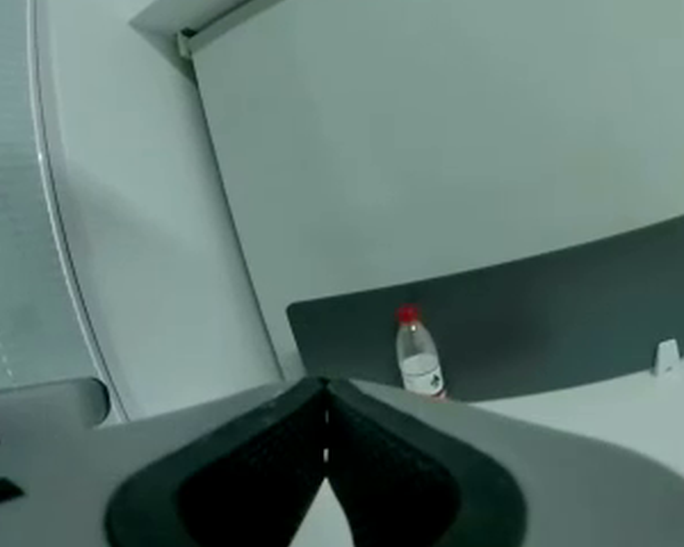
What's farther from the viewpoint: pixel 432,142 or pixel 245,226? That's pixel 245,226.
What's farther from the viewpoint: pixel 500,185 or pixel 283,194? That's pixel 283,194.
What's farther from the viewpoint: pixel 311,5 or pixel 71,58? That's pixel 311,5.
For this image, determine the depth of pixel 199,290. 79.0 cm, roughly.
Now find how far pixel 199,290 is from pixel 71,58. Estimated: 60.5 cm.
